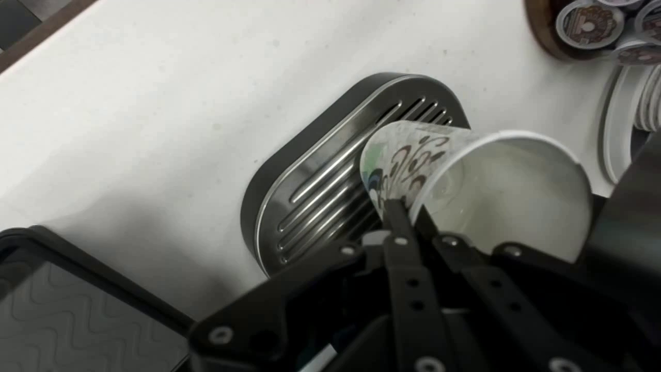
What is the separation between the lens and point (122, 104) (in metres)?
0.233

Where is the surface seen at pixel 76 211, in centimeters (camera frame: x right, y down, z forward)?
(-16.1, 1.5, 23.8)

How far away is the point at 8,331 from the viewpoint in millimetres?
237

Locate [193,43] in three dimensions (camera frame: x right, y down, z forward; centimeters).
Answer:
(-8.9, -9.2, 24.1)

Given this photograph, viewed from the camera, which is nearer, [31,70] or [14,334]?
[31,70]

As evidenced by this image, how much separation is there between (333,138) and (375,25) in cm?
10.4

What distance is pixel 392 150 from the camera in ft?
0.692

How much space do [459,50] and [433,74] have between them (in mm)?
37

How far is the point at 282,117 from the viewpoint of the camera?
283 millimetres

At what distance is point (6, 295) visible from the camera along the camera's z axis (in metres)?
0.231

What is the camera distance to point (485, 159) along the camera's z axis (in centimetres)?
20.8

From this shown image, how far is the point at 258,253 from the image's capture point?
10.29 inches

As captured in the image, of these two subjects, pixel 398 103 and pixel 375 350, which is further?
pixel 398 103

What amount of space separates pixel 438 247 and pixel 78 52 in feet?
0.732

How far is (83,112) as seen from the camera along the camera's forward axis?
0.738 ft

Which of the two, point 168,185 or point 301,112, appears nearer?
point 168,185

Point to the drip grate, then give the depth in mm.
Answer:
[321,195], 271 mm
